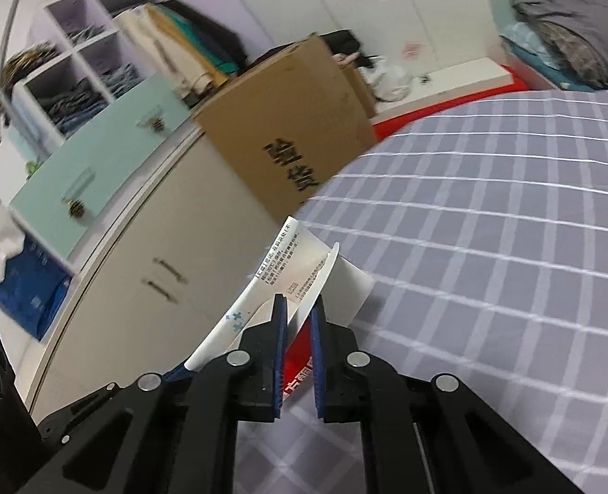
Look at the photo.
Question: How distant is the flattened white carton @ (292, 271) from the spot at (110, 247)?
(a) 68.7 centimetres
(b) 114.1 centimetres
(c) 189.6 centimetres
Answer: (a) 68.7 centimetres

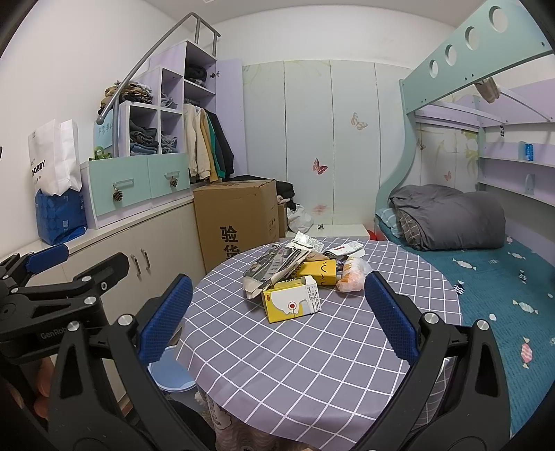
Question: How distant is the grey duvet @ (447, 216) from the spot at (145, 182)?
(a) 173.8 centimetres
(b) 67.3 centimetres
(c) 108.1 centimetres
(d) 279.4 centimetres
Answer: (a) 173.8 centimetres

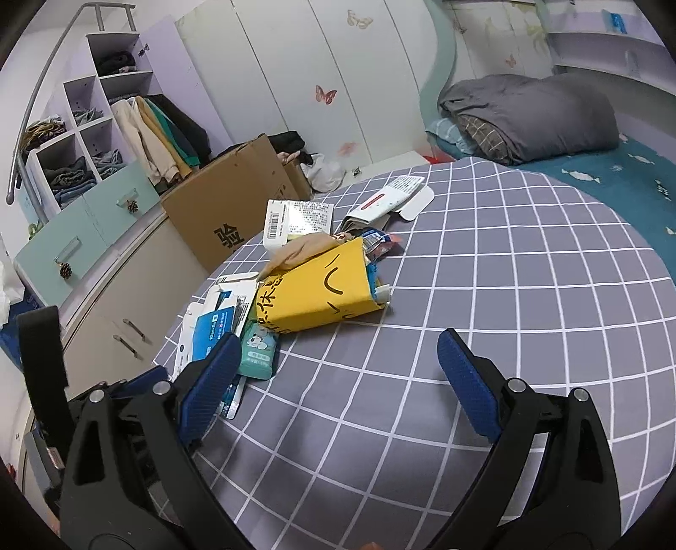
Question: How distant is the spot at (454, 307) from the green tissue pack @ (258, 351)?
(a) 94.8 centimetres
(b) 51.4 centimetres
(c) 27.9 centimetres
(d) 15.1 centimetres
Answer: (d) 15.1 centimetres

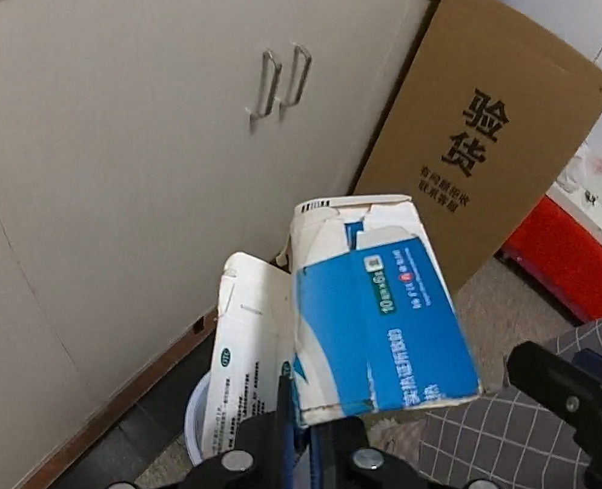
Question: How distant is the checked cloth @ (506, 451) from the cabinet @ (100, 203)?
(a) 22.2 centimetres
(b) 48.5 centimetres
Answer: (b) 48.5 centimetres

